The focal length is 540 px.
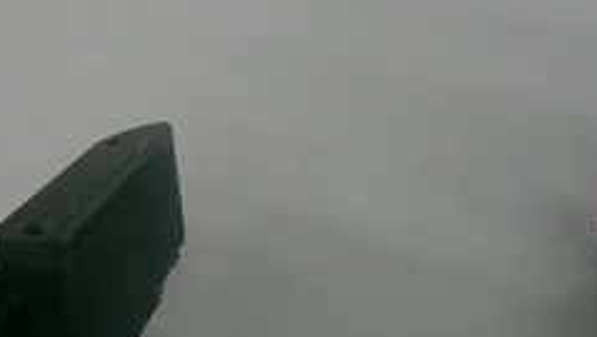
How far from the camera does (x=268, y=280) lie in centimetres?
10.8

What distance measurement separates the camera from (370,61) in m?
0.13

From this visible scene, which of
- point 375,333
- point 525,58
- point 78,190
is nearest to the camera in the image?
point 78,190

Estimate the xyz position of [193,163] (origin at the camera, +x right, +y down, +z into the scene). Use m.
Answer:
(-0.023, -0.001, 0.122)

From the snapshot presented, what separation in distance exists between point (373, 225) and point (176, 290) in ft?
0.13

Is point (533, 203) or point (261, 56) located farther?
point (261, 56)

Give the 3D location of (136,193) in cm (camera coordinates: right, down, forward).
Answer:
(-2.3, 0.3, 7.9)

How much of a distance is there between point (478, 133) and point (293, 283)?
0.166 feet

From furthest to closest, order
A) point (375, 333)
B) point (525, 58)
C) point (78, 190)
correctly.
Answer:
point (525, 58) → point (375, 333) → point (78, 190)

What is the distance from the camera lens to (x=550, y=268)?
100 millimetres

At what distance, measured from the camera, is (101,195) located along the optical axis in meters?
0.07

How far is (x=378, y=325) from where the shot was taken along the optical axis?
3.98 inches

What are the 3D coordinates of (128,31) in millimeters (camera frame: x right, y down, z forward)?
(-43, -35, 142)

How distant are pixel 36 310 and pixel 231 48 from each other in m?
0.08

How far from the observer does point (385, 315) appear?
0.333 feet

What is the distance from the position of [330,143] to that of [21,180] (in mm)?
69

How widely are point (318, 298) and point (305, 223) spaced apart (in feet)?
0.05

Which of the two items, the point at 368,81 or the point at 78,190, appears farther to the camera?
the point at 368,81

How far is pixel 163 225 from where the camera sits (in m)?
0.09

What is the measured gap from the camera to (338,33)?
0.13 m

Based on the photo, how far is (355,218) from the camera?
0.364ft

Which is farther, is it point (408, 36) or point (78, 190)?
point (408, 36)
